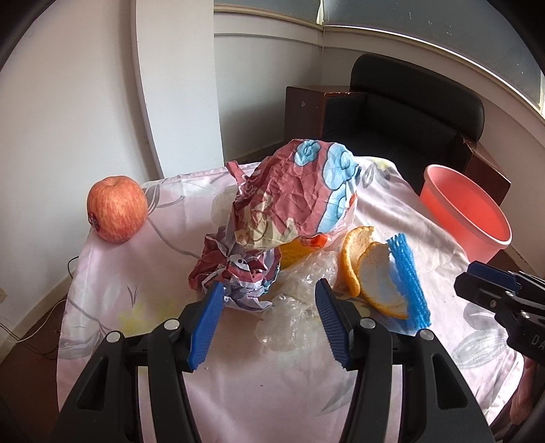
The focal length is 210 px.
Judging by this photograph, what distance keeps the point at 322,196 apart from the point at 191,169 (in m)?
0.76

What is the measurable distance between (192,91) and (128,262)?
25.44 inches

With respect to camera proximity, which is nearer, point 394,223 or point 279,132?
point 394,223

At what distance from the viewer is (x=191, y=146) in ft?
2.32

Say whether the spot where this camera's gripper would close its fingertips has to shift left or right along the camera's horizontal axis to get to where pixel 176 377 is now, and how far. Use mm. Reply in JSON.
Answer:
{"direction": "left", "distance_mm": 29}

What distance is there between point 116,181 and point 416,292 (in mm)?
327

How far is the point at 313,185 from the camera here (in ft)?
0.44

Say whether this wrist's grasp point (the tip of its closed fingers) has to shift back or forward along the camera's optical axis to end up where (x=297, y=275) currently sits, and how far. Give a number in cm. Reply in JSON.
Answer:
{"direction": "forward", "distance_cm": 1.9}

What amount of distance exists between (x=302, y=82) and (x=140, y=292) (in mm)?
1521

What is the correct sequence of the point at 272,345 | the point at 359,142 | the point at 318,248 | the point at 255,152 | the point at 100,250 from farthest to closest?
1. the point at 255,152
2. the point at 359,142
3. the point at 100,250
4. the point at 318,248
5. the point at 272,345

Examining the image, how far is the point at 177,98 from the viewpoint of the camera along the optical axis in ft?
1.81

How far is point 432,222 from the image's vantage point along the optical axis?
237 millimetres

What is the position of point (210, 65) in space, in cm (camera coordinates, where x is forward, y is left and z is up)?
(54.4, 21.1, 57.8)

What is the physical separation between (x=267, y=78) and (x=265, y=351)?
128.8 centimetres

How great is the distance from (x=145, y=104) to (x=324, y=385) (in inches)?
30.32

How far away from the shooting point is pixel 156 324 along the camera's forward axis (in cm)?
15.2

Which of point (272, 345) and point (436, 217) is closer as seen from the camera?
point (272, 345)

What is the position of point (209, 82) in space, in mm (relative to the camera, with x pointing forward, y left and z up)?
(589, 217, 529)

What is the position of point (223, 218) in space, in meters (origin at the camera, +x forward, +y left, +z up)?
(0.174, 0.039, 0.011)

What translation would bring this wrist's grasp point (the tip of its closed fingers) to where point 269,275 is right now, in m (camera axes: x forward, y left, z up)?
(0.013, 0.001, 0.004)

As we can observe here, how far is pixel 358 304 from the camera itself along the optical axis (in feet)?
0.57

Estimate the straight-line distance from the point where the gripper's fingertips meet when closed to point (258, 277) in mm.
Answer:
10

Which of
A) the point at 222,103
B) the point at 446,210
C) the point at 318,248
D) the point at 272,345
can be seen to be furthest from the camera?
the point at 222,103

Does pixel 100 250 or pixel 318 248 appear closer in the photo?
pixel 318 248

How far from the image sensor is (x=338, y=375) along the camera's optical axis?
0.422 ft

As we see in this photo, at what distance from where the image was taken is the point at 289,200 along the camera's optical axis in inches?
5.23

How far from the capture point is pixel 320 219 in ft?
0.46
